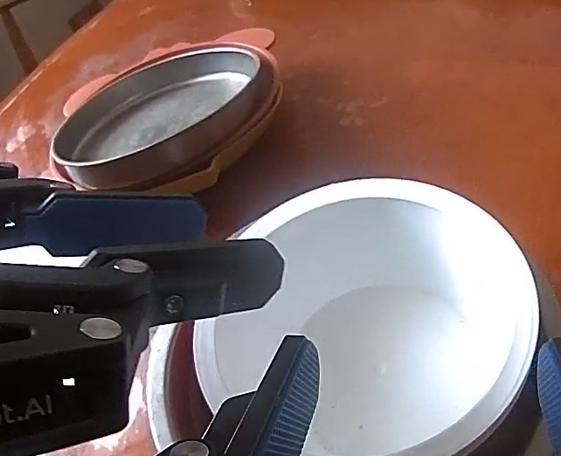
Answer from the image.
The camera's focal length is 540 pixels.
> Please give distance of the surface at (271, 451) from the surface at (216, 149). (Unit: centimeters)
About 20.3 cm apart.
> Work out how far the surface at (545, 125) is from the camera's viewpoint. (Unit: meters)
It's roughly 0.278 m from the lens.
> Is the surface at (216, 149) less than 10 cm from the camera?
No.
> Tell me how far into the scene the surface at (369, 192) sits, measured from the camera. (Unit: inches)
Around 7.2 in.
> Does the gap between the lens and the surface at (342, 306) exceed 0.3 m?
No.
